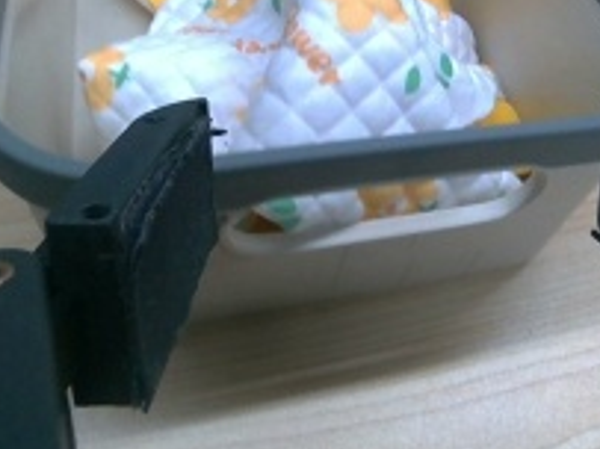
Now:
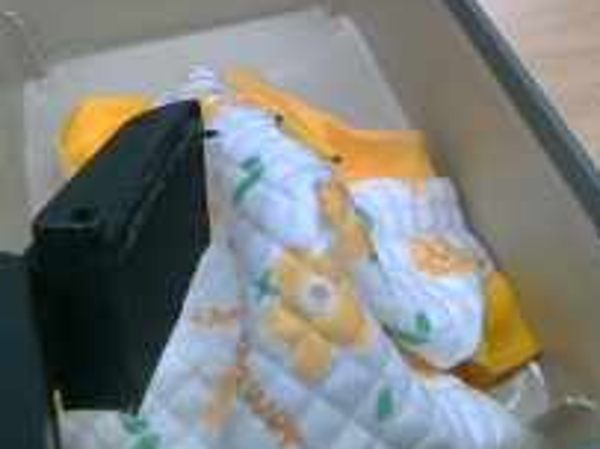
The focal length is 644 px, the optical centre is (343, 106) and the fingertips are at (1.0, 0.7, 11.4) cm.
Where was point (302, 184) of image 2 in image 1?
out of view
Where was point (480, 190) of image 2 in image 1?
[495, 41]
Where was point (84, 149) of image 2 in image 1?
out of view
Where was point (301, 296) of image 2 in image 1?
out of view
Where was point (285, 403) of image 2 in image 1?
[328, 48]
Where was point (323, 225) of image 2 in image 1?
out of view
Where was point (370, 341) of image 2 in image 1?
[407, 24]
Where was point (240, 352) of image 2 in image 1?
[289, 20]
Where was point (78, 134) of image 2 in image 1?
out of view
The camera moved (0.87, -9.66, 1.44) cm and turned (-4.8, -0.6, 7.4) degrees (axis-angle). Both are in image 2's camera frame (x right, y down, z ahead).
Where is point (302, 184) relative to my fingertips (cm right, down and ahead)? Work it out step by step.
Same point in image 1: out of view, so can't triangulate
Depth by eye ≈ 17.1 cm
Right of the camera = (x - centre x) × depth / focal length = (302 - 343) × 17.1 / 644 = -1.1 cm
Down from the camera = (y - centre y) × depth / focal length = (184 - 106) × 17.1 / 644 = 2.1 cm
Offset = (right, down, depth) - fingertips = (-1.1, 2.1, 17.1) - (1.0, 0.7, 11.4) = (-2.1, 1.4, 5.7) cm
Is that point where the fingertips would close? no
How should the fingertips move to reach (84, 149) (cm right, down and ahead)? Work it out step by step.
Same point in image 1: out of view, so can't triangulate
Depth by eye ≈ 27.1 cm
Right of the camera = (x - centre x) × depth / focal length = (84 - 343) × 27.1 / 644 = -10.9 cm
Down from the camera = (y - centre y) × depth / focal length = (149 - 106) × 27.1 / 644 = 1.8 cm
Offset = (right, down, depth) - fingertips = (-10.9, 1.8, 27.1) - (1.0, 0.7, 11.4) = (-11.9, 1.1, 15.7) cm
Is that point where the fingertips would close? no
